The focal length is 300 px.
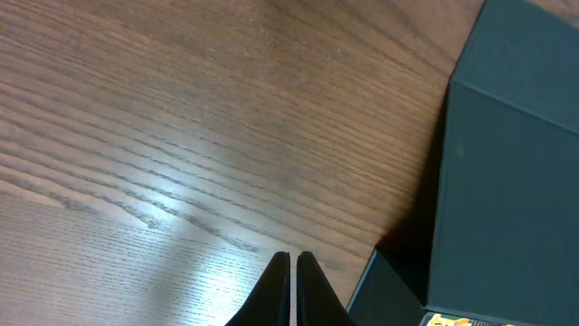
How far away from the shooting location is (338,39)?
222 millimetres

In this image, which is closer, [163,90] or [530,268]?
[163,90]

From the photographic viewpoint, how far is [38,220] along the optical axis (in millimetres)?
225

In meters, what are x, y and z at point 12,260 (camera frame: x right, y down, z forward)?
(-0.217, 0.076, 0.230)

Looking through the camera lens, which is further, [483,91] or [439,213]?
[483,91]

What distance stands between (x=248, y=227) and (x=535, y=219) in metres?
0.24

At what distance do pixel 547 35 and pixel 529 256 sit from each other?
18.7cm

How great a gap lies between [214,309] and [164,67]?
214 millimetres

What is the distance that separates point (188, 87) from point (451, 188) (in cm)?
21.2

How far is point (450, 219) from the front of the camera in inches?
8.64

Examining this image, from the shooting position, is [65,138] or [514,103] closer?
[65,138]

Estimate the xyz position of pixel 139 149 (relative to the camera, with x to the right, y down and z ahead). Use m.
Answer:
(-0.113, -0.010, 0.222)

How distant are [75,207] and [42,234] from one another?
0.04m

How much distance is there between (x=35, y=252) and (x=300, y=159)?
0.730 ft

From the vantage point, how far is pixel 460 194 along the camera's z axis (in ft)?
0.74

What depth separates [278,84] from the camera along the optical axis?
22.5 cm

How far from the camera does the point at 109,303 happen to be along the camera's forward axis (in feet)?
0.83

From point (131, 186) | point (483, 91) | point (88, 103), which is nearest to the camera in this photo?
point (88, 103)

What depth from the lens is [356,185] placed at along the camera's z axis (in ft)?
0.85

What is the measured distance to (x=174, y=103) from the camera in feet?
0.71

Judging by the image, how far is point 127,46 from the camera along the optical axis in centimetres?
20.2

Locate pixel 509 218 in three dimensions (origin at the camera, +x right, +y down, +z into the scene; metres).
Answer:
(0.179, 0.045, 0.236)

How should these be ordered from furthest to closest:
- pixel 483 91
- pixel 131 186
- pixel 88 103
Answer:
1. pixel 483 91
2. pixel 131 186
3. pixel 88 103
